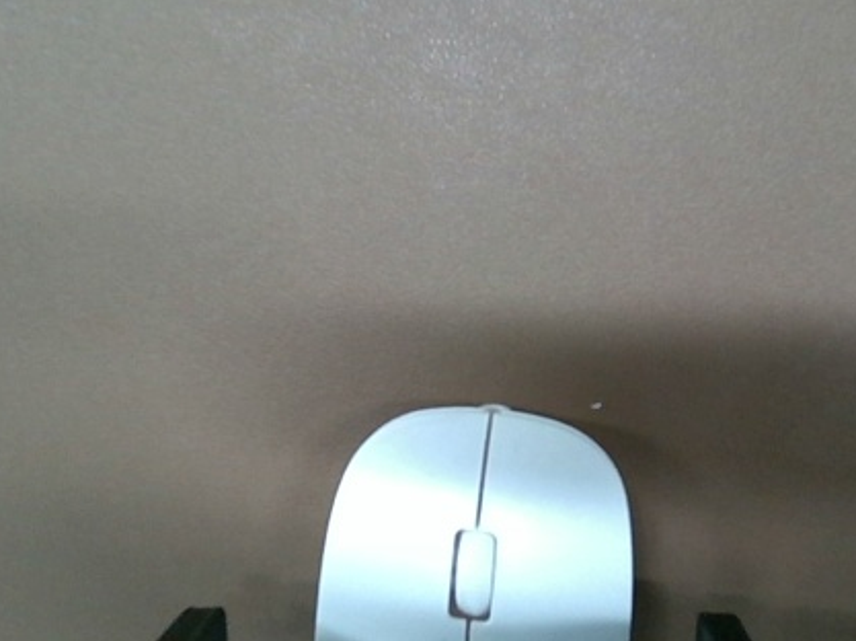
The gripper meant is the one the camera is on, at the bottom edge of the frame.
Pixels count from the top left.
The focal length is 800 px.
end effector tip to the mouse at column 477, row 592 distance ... 25 millimeters
